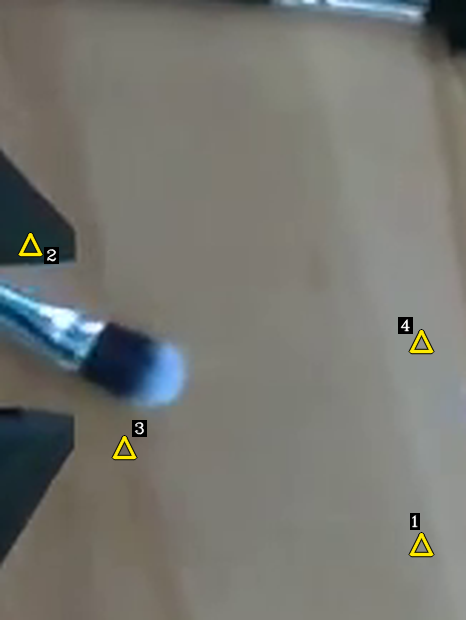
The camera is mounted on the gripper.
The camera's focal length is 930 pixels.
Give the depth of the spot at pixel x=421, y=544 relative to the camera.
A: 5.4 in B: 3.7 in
A
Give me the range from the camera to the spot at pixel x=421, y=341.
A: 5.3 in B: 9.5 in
A
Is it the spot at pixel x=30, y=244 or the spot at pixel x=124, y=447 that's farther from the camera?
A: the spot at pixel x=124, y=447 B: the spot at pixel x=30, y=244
A
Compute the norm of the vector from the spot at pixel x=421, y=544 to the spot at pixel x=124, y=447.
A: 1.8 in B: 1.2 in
A
